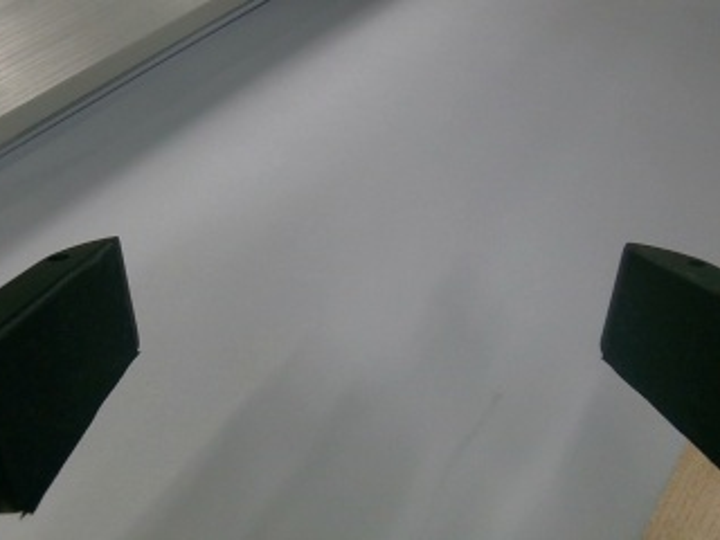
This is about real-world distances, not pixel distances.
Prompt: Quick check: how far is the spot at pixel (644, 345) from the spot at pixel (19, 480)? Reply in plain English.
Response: I'd say 9.7 cm.

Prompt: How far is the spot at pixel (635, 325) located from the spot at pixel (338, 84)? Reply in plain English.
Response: Just about 16.5 cm.

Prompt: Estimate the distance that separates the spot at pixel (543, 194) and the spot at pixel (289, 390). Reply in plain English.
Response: Roughly 11.6 cm.

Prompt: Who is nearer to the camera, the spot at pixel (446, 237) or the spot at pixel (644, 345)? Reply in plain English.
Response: The closer one is the spot at pixel (644, 345).

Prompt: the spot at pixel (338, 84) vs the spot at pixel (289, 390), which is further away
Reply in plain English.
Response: The spot at pixel (338, 84) is the more distant one.

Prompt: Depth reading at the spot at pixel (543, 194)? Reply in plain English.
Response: I'd say 18.3 cm.

